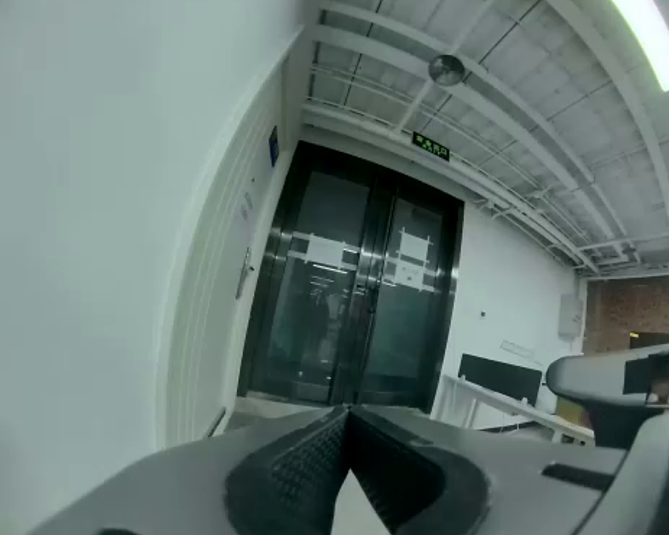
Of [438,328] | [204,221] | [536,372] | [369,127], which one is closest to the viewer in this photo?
[204,221]

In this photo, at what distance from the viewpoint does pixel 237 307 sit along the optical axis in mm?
1405

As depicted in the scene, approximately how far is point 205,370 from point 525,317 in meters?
3.439

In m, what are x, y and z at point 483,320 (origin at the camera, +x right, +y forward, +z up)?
(1.681, 2.116, -0.556)

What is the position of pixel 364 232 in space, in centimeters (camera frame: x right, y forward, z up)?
(29.1, 212.1, 34.7)

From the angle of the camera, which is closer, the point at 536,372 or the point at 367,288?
the point at 536,372

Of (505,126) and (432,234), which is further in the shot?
(432,234)

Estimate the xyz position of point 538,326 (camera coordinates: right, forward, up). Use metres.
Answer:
(2.857, 2.293, -0.727)

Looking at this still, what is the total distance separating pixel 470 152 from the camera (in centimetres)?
184.4

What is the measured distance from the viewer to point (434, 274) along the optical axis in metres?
2.220

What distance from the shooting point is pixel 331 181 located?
2164 millimetres

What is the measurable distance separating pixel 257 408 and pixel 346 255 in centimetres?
156.9

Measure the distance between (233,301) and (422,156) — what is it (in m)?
2.036

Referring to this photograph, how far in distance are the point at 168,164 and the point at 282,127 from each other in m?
1.183

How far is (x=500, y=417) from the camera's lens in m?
1.896

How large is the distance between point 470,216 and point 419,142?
1.304 m

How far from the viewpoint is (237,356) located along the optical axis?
1455 mm

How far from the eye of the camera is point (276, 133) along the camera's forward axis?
4.306ft

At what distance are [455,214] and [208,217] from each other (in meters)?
2.436

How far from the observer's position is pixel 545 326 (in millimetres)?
2329

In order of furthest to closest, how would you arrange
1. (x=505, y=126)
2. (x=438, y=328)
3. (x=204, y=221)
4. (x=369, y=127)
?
(x=438, y=328) > (x=369, y=127) > (x=505, y=126) > (x=204, y=221)

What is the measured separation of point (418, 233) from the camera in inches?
88.93

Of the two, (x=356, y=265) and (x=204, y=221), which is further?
(x=356, y=265)
